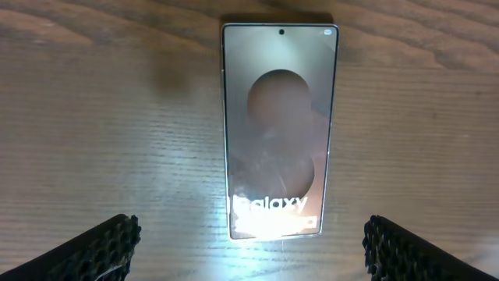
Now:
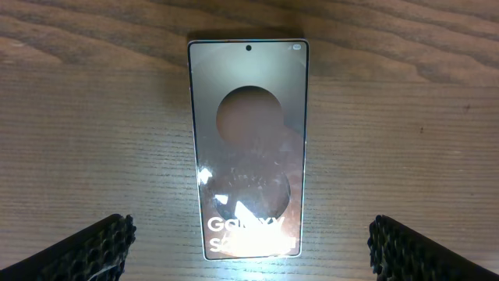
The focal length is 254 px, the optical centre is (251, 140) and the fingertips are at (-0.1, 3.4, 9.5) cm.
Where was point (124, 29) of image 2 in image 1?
[158, 10]
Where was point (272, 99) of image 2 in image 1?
[302, 83]
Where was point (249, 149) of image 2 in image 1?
[277, 131]
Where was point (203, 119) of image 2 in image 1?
[234, 101]
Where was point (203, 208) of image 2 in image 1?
[230, 189]
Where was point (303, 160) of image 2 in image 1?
[328, 142]
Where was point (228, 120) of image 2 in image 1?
[258, 103]
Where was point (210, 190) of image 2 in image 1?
[238, 171]
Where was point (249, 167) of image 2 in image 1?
[276, 149]
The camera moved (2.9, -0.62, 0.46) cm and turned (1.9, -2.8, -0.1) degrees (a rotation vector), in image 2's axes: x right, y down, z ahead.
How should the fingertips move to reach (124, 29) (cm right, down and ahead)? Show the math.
Same point in image 1: (158, 10)
Lens distortion: small
With the camera's turn undone = (158, 10) rotated by (-1.9, 2.8, 0.1) degrees = (173, 22)
Shift in x = 173 - 124 = 49 px
Pixels from centre = 173 - 251 = -78 px
Depth = (focal length · move right - pixels from centre · move ahead) / shift = (254 · 2.9 - (-78) · 0.46) / 49 = (736.6 - (-35.88)) / 49 = 772.48 / 49 = 15.8 cm
Right of the camera = (x - centre x) · depth / focal length = (124 - 251) · 15.8 / 254 = -7.9 cm
Down from the camera = (y - centre y) · depth / focal length = (29 - 140) · 15.8 / 254 = -6.9 cm
From the fingertips = (right, down, depth) - fingertips = (-7.9, -6.9, 15.8) - (-0.1, 3.4, 9.5) = (-7.8, -10.3, 6.3) cm
Would the fingertips close on that exact spot? no
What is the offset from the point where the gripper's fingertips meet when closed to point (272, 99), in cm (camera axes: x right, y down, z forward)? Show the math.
Same point in image 1: (302, 83)
Lens distortion: small
With the camera's turn undone = (302, 83) rotated by (-1.9, 2.8, 0.1) degrees = (315, 91)
Shift in x = 315 - 272 = 43 px
Pixels from centre = 315 - 251 = 64 px
Depth = (focal length · move right - pixels from centre · move ahead) / shift = (254 · 2.9 - 64 · 0.46) / 43 = (736.6 - 29.44) / 43 = 707.16 / 43 = 16.4 cm
Right of the camera = (x - centre x) · depth / focal length = (272 - 251) · 16.4 / 254 = 1.4 cm
Down from the camera = (y - centre y) · depth / focal length = (99 - 140) · 16.4 / 254 = -2.6 cm
From the fingertips = (right, down, depth) - fingertips = (1.4, -2.6, 16.4) - (-0.1, 3.4, 9.5) = (1.5, -6.0, 6.9) cm
Would the fingertips close on that exact spot? no
